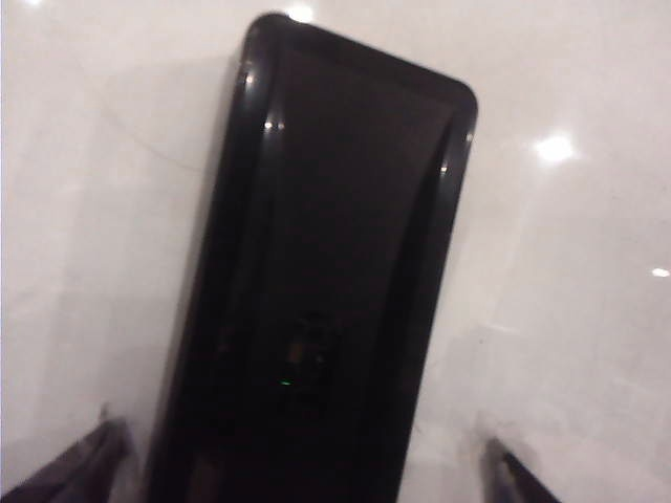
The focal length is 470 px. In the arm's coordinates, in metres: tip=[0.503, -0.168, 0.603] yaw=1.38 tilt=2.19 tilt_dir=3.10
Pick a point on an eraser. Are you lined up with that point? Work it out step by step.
Eraser: at (326, 271)
Where the gripper would land if lowered straight down: (297, 443)
Offset right in the image ≈ -0.003 m
Offset up in the image ≈ 0.005 m
Image right, in the arm's axes = (cos(yaw), sin(yaw)) = (cos(1.38), sin(1.38)) = (0.190, 0.982)
Image up, in the arm's axes = (-sin(yaw), cos(yaw)) = (-0.982, 0.190)
Move = offset right · image right + offset up · image up = -0.003 · (0.190, 0.982) + 0.005 · (-0.982, 0.190) = (-0.005, -0.002) m
Target = tip + move = (0.503, -0.168) + (-0.005, -0.002) = (0.498, -0.170) m
Length of the move = √((-0.005)² + (-0.002)²) = 0.005 m
Lined up (within 0.02 m)? 0.005 < 0.02, so yes
